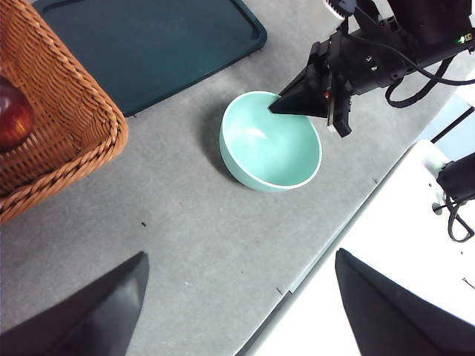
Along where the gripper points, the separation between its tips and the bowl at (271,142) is 31.1 centimetres.
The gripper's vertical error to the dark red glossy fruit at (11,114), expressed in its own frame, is 2.5 centimetres up.
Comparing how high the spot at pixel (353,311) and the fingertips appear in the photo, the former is lower.
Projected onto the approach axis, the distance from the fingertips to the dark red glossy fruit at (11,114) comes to 16.2 centimetres.
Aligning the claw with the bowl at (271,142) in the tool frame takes 3.4 centimetres to the right and 3.5 centimetres down.
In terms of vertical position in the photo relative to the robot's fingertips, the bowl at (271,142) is further up.
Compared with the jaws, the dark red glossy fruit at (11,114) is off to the left.
